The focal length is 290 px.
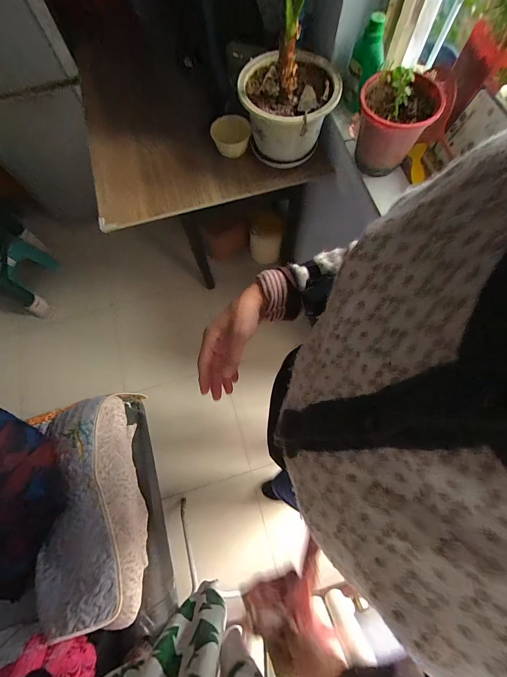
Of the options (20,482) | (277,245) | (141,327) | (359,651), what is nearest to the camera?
(359,651)

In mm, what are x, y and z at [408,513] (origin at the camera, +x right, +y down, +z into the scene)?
(106, 120, 197)

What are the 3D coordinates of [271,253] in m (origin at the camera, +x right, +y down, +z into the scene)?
(0.100, -0.463, 1.570)

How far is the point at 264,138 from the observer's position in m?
0.777

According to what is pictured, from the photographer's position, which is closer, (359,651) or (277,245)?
(359,651)

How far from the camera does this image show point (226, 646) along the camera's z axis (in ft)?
1.463

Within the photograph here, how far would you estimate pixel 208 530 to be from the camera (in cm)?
124.3

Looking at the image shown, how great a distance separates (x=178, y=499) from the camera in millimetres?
1278

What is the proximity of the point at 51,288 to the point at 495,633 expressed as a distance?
1926 millimetres

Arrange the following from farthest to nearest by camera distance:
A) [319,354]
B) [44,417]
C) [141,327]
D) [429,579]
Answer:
[141,327] → [44,417] → [319,354] → [429,579]

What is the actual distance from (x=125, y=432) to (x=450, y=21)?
1.615 metres

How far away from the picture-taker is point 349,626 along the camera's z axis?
40.2cm

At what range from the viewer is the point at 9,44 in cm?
98.9

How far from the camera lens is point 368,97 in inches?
25.71

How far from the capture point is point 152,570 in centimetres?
87.7

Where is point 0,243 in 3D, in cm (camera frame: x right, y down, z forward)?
(-125.4, -47.2, 142.6)

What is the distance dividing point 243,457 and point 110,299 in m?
1.150

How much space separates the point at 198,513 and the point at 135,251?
133.7cm

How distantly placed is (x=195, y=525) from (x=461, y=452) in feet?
4.438

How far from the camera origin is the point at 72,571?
75.0cm

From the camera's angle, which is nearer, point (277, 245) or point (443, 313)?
point (443, 313)

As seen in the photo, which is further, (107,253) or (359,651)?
(107,253)

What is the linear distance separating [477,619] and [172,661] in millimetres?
430
